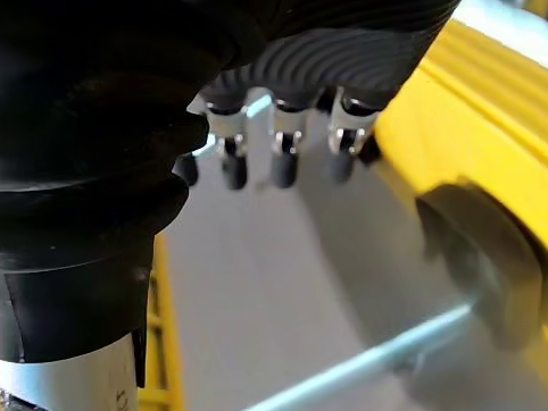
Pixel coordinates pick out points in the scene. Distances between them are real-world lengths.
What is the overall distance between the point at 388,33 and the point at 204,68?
4.1 cm

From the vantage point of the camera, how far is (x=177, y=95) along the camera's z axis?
0.197 feet

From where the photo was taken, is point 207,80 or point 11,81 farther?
point 207,80

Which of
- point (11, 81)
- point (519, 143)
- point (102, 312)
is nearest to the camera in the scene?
point (11, 81)

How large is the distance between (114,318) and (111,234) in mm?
20

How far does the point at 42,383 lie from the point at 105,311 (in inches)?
0.73

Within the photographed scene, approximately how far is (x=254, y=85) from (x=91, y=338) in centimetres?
7.5

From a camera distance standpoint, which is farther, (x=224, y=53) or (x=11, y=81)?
(x=224, y=53)

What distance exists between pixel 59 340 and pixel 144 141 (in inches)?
1.57

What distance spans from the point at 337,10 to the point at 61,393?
0.092 meters

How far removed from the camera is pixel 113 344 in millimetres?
66

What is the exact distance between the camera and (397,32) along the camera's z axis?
7.6 cm

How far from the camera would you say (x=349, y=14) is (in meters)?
0.070

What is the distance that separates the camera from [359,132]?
14.8 centimetres

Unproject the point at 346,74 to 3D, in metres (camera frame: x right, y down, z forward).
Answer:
(0.017, -0.032, 0.087)

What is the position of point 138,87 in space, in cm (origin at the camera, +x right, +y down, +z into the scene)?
(-2.1, -1.8, 5.2)

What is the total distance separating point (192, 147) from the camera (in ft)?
0.217

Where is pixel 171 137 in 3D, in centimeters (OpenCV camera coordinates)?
(-1.8, -1.2, 6.0)

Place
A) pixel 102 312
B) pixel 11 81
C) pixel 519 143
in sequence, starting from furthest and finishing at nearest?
pixel 519 143, pixel 102 312, pixel 11 81

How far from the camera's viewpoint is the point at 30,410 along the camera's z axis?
6.1 cm

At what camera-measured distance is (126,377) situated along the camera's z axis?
0.073 m

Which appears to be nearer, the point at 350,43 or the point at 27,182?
the point at 27,182

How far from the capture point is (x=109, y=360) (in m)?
0.067
